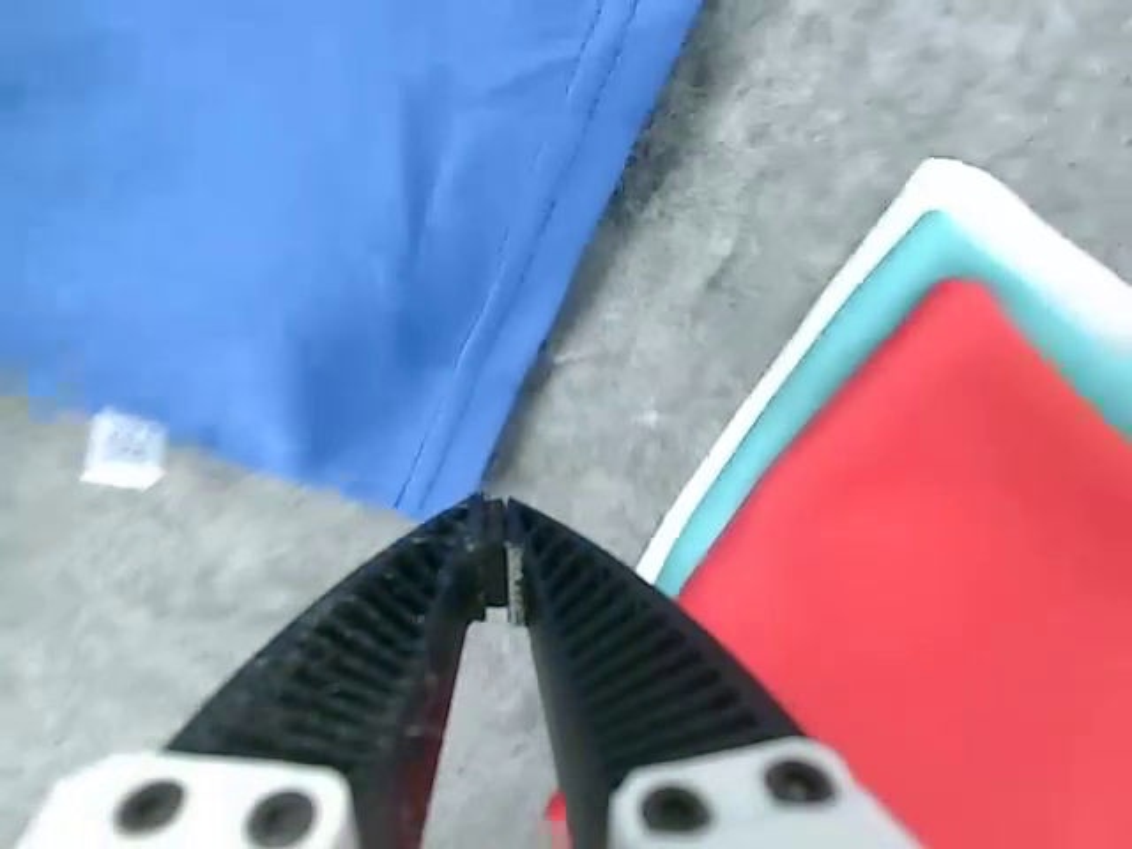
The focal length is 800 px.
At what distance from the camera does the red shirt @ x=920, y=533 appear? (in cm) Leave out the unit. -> 17.3
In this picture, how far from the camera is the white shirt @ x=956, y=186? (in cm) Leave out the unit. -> 17.6
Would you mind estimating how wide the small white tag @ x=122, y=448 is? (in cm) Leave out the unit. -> 2.0
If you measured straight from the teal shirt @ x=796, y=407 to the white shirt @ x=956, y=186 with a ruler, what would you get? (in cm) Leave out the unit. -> 5.9
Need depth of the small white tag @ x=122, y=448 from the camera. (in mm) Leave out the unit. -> 204
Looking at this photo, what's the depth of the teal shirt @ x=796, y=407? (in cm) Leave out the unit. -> 17.7
